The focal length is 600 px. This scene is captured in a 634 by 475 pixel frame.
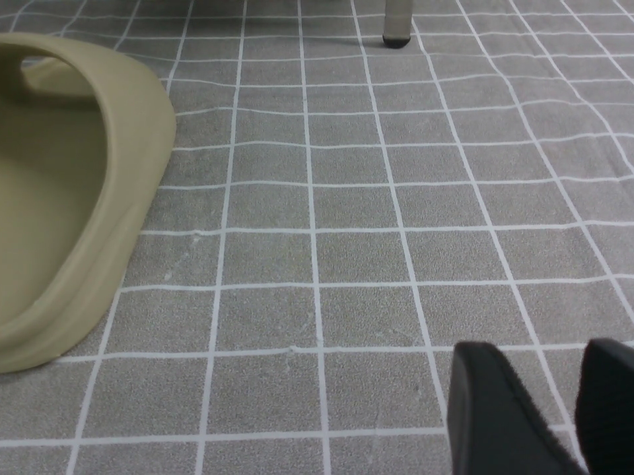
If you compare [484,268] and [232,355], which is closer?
[232,355]

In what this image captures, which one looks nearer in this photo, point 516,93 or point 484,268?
point 484,268

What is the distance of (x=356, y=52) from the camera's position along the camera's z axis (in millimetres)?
484

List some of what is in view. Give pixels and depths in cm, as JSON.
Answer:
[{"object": "rack leg", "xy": [397, 26], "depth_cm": 48.2}]

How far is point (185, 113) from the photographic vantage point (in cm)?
42.1

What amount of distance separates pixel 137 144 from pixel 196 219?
53mm

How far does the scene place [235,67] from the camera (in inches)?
18.48

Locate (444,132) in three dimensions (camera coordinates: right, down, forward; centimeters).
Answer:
(8.3, -6.8, 39.6)

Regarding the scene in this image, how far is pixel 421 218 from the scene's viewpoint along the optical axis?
1.093 ft

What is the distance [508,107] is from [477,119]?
0.094ft

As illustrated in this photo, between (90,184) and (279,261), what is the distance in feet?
0.392

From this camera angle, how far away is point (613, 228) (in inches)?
12.82

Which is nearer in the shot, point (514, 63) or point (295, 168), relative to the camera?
point (295, 168)

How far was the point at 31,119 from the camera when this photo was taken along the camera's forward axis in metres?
0.347

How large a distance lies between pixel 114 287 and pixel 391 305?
0.442ft

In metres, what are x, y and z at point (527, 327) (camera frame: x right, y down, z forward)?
(0.096, 0.041, 0.276)

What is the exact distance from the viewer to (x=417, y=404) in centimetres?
24.6

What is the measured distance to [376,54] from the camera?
1.579 ft
